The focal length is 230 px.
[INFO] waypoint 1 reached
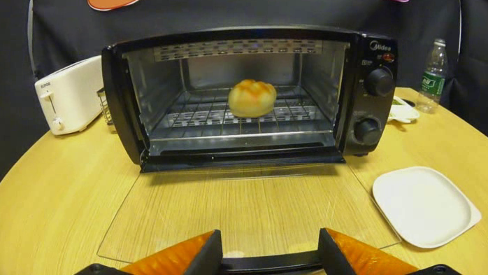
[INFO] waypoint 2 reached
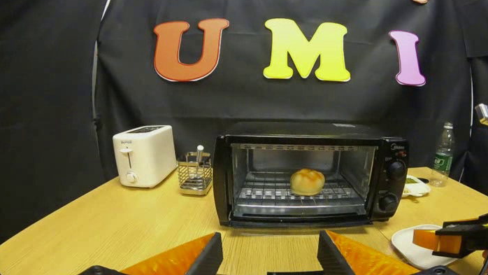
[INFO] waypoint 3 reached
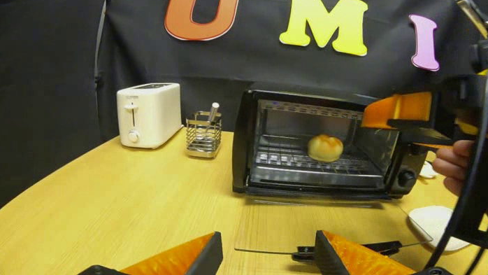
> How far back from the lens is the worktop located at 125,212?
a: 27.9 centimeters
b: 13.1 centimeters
a
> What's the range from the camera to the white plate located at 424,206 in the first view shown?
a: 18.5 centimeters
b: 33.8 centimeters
a
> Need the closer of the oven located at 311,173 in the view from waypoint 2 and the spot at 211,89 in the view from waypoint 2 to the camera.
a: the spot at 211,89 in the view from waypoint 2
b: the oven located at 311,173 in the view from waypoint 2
b
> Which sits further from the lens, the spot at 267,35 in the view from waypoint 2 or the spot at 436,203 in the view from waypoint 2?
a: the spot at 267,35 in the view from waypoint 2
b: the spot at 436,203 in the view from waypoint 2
a
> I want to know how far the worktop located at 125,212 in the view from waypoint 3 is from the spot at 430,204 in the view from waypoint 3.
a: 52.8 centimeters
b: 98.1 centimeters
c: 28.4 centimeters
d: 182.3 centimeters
a
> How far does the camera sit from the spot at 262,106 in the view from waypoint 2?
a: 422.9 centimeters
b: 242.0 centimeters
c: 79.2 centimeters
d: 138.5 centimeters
c
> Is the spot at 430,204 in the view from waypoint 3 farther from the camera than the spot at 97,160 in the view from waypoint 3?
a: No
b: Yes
a
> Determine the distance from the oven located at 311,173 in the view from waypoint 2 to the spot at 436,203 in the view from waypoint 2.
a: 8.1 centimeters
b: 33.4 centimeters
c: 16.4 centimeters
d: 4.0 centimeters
b
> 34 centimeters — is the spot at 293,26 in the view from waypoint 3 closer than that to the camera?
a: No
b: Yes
a
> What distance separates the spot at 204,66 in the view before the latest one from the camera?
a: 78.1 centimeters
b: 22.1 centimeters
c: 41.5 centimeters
a
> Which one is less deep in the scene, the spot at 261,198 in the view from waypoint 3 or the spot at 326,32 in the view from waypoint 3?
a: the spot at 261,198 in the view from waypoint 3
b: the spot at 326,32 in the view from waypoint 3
a
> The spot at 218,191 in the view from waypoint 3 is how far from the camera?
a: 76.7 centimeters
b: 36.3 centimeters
b
